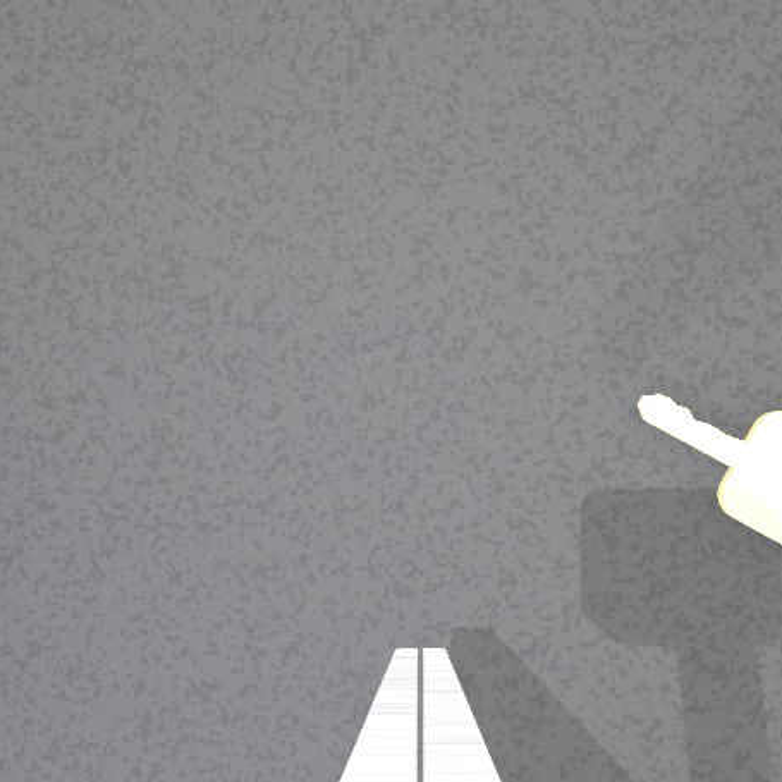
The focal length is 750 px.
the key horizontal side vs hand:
right
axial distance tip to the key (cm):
4.0
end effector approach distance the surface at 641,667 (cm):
2.9
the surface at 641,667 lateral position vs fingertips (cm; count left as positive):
-5.0
